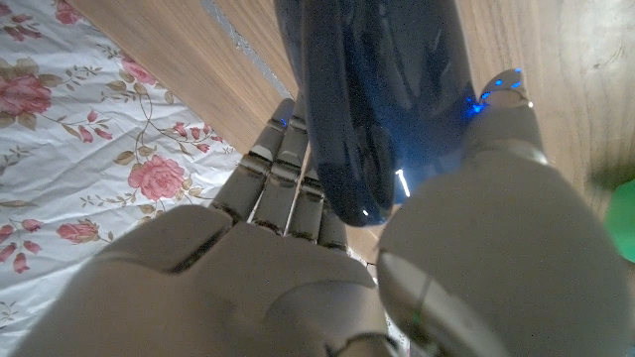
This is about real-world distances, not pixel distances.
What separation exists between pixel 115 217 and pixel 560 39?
1.957 feet

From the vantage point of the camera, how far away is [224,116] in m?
0.44

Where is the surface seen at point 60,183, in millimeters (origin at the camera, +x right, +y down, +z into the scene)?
(-402, -3, 341)

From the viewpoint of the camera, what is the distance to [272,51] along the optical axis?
275 mm

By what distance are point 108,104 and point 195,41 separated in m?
0.22

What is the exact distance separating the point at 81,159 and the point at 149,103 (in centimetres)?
13.8

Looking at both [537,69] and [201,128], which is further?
[201,128]

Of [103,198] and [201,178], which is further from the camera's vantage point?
[201,178]

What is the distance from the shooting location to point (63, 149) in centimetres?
35.0

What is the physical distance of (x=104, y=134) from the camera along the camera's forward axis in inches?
15.09

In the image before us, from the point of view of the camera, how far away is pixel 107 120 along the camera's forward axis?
0.39 meters

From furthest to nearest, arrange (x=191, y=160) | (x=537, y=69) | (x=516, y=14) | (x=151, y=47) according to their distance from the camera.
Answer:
(x=191, y=160) → (x=151, y=47) → (x=537, y=69) → (x=516, y=14)

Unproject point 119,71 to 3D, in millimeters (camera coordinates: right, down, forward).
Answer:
(-365, -191, 402)

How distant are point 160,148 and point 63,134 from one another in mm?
125

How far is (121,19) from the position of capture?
33.7 cm

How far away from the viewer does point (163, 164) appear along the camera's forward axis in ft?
1.42

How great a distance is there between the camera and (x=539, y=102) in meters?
0.20
